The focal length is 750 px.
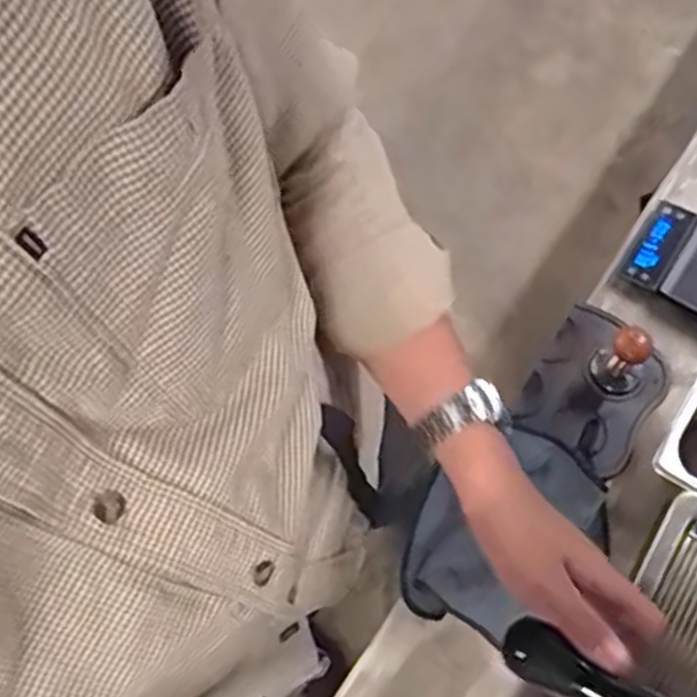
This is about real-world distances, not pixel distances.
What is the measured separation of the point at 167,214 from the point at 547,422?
26.47 inches

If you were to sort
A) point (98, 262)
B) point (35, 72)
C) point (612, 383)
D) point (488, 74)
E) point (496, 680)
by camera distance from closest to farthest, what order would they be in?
point (35, 72) → point (98, 262) → point (496, 680) → point (612, 383) → point (488, 74)

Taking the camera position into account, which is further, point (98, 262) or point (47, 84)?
point (98, 262)

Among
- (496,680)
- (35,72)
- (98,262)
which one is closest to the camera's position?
(35,72)

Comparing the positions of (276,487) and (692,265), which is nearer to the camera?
(276,487)

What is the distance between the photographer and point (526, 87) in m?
2.066

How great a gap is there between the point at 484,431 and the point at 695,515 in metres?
0.280

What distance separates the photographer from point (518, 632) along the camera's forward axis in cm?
45.5

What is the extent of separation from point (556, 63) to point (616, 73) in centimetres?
16.3

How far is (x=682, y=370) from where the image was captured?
857mm

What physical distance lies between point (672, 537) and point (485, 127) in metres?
1.674

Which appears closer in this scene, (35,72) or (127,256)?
(35,72)

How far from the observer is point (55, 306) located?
27.1 cm

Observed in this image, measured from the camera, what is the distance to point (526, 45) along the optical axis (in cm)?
210.7

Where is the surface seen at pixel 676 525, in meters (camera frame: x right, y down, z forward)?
(0.290, 0.156, 0.631)

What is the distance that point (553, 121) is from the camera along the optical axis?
6.650ft

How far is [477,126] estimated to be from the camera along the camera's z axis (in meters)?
2.119

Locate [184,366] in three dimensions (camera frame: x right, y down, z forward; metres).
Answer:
(-0.071, 0.008, 0.343)

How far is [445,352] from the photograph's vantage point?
49.3cm

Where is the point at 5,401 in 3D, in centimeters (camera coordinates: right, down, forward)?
(-11.4, 1.8, 26.9)

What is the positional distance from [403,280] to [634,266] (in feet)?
1.715

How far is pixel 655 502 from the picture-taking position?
769 mm

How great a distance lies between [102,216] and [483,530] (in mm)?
304
